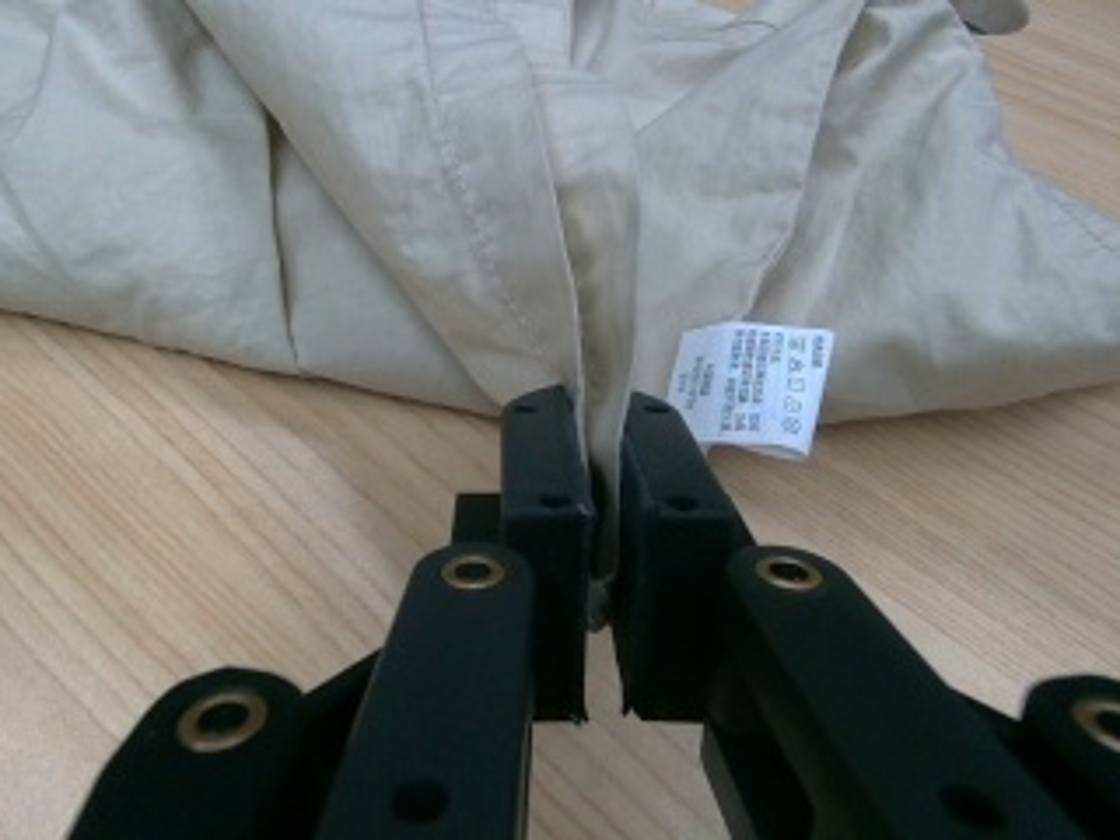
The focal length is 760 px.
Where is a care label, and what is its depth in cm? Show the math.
Position in the image: (750, 386)
Opposite edges: (740, 447), (757, 323)
Apparent size = sqrt((757 - 740)^2 + (447 - 323)^2) = 125 px
Real size: about 2.4 cm
Depth = focal length * real size / apparent size = 760 * 2.4 / 125 = 14.6 cm
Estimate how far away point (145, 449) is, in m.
0.168
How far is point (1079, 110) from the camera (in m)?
0.275
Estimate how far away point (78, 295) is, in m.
0.175
